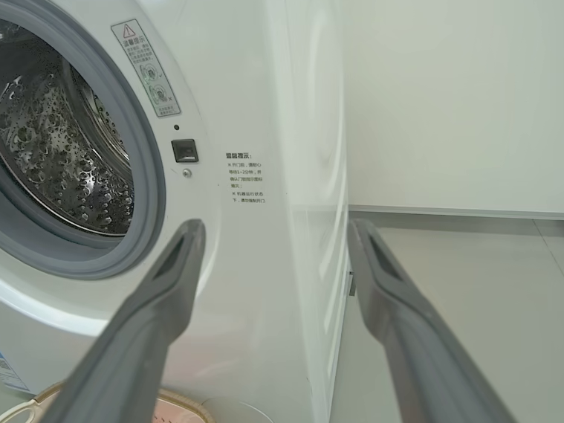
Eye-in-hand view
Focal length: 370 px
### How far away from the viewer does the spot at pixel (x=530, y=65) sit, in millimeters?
785 millimeters

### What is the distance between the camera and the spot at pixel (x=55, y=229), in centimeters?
48.8 centimeters

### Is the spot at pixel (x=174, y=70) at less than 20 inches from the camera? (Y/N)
Y

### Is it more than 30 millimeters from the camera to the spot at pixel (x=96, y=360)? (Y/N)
Y

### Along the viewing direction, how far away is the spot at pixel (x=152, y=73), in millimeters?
293 millimeters

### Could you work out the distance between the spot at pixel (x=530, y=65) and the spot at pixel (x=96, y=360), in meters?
0.963 meters

